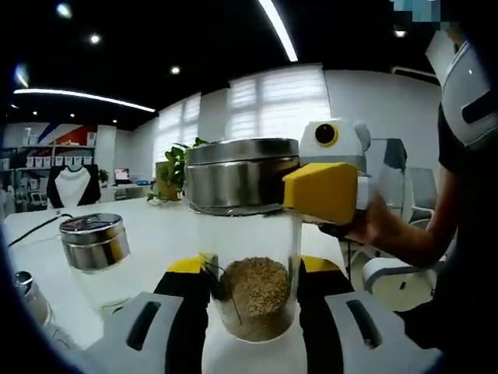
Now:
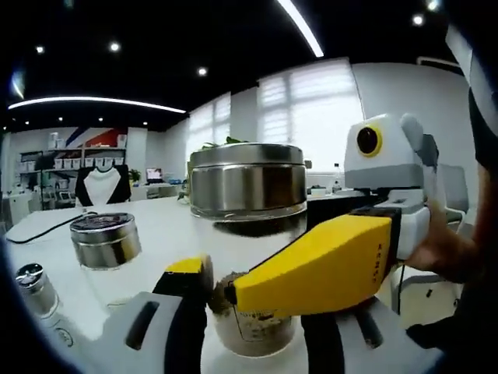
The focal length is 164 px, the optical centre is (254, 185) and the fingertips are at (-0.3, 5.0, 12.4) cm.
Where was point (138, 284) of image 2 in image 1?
[130, 284]
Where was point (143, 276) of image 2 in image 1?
[135, 276]
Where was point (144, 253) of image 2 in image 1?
[132, 253]
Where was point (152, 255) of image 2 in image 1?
[140, 255]
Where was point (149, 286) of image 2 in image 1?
[144, 286]
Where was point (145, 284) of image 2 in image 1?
[138, 284]
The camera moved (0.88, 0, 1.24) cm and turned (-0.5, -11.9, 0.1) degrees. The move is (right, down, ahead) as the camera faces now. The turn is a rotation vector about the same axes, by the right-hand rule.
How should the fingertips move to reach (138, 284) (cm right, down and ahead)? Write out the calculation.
In image 1: (130, 284)
Lens distortion: too large to triangulate
Estimated depth ≈ 15.9 cm
Right of the camera ≈ -16.7 cm
Down from the camera ≈ 14.2 cm
Offset = (right, down, depth) - fingertips = (-16.7, 14.2, 15.9) - (-0.3, 5.0, 12.4) = (-16.4, 9.2, 3.5) cm
Is that point where the fingertips would close? no
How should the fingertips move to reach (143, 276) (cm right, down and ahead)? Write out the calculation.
In image 1: (135, 276)
Lens distortion: too large to triangulate
Estimated depth ≈ 18.2 cm
Right of the camera ≈ -17.2 cm
Down from the camera ≈ 14.1 cm
Offset = (right, down, depth) - fingertips = (-17.2, 14.1, 18.2) - (-0.3, 5.0, 12.4) = (-16.9, 9.1, 5.8) cm
Is that point where the fingertips would close? no
